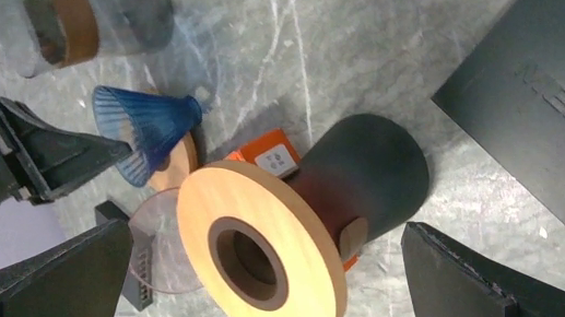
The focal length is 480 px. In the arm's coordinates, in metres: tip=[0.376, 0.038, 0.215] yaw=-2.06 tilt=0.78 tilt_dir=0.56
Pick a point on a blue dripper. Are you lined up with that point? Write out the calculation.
Blue dripper: at (145, 119)
Going straight down, the gripper lands at: (479, 86)
Error right in the picture ~ -0.250 m
Error up in the picture ~ -0.072 m
Picture right, in the arm's axes = (cos(yaw), sin(yaw)) = (cos(-2.06), sin(-2.06)) = (-0.470, -0.883)
Picture up, in the arm's axes = (-sin(yaw), cos(yaw)) = (0.883, -0.470)
Move = error right * picture right + error up * picture up = -0.250 * (-0.470, -0.883) + (-0.072) * (0.883, -0.470) = (0.054, 0.255) m
Target = tip + move = (0.376, 0.038) + (0.054, 0.255) = (0.430, 0.293) m
Length of the move = sqrt(0.054**2 + 0.255**2) = 0.261 m
Lined up (within 0.02 m)? 0.261 >= 0.02, so no
